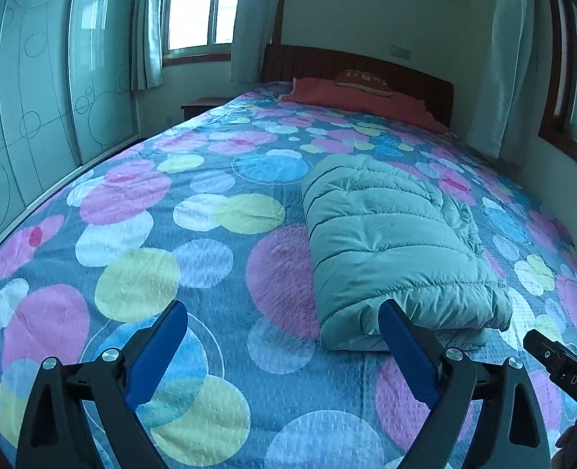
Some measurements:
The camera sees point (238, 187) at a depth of 41cm.
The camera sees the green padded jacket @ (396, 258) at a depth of 19cm.
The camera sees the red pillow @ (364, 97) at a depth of 123cm.
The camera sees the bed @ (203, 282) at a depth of 25cm.
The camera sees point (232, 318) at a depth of 22cm.
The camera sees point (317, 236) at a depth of 25cm.
